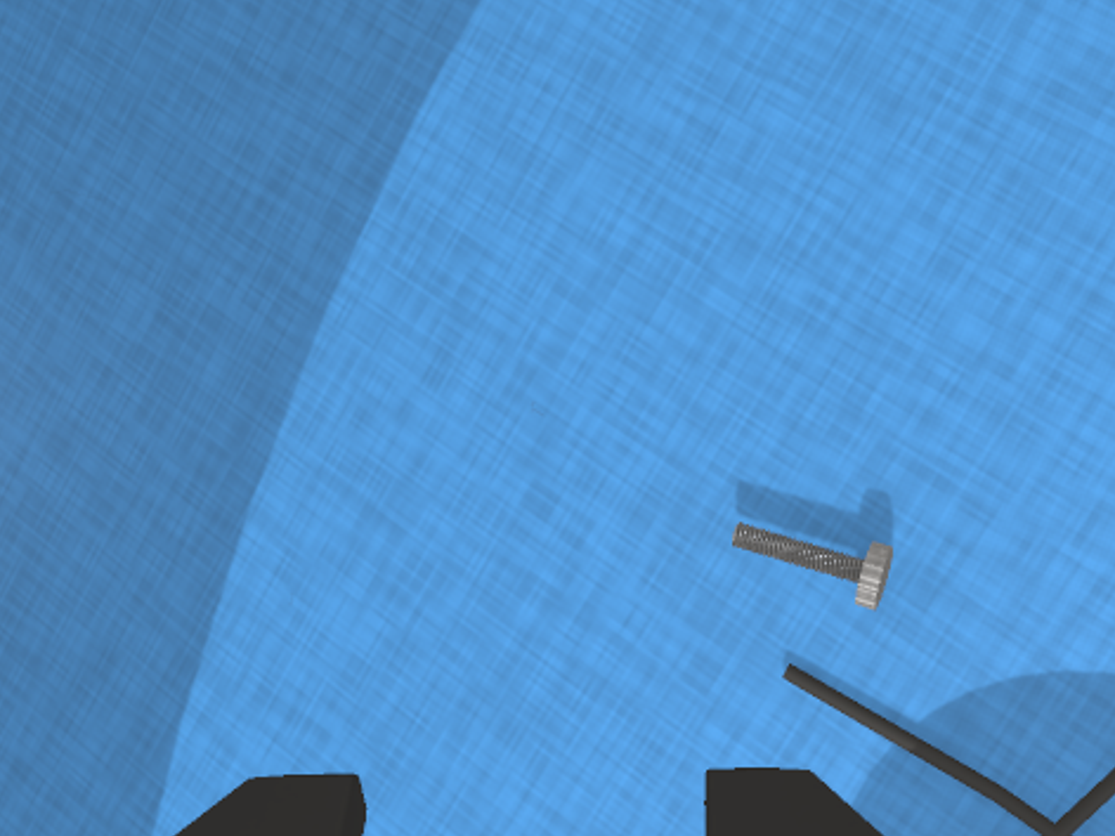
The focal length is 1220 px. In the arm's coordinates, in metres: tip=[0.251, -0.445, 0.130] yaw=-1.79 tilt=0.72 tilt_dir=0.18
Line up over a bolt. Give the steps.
Bolt: pixel (823, 560)
Spot straight below the gripper: (838, 571)
Offset right in the image ~ -0.002 m
Offset up in the image ~ 0.002 m
Image right, in the arm's axes = (cos(yaw), sin(yaw)) = (cos(-1.79), sin(-1.79)) = (-0.217, -0.976)
Image up, in the arm's axes = (-sin(yaw), cos(yaw)) = (0.976, -0.217)
Move = offset right * image right + offset up * image up = -0.002 * (-0.217, -0.976) + 0.002 * (0.976, -0.217) = (0.002, 0.002) m
New position = tip + move = (0.251, -0.445) + (0.002, 0.002) = (0.253, -0.443) m
Length of the move = sqrt(0.002**2 + 0.002**2) = 0.003 m
Lined up to begin with (within 0.02 m)? 0.003 < 0.02, so yes
